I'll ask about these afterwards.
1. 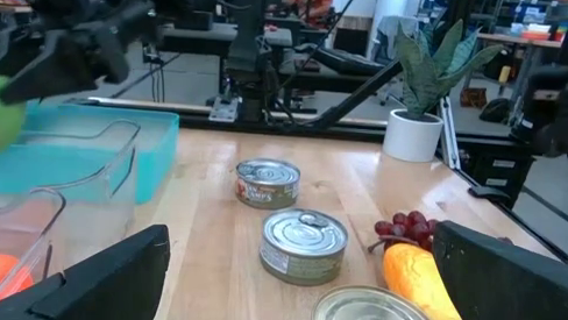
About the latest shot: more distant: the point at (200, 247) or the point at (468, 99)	point at (468, 99)
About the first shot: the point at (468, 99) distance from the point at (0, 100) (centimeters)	446.6
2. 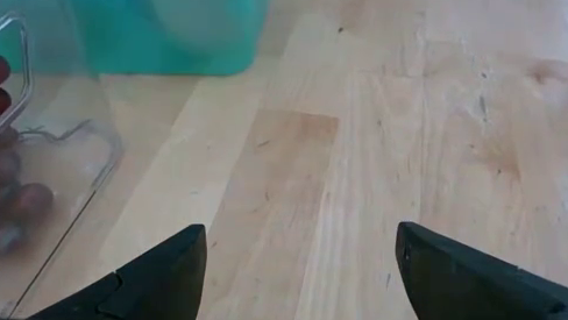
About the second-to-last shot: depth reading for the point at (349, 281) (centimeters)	37.1
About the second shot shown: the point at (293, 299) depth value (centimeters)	15.2
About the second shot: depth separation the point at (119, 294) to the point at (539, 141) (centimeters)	14.0
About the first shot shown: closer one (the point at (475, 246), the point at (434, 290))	point at (475, 246)
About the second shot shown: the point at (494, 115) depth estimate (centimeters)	21.6
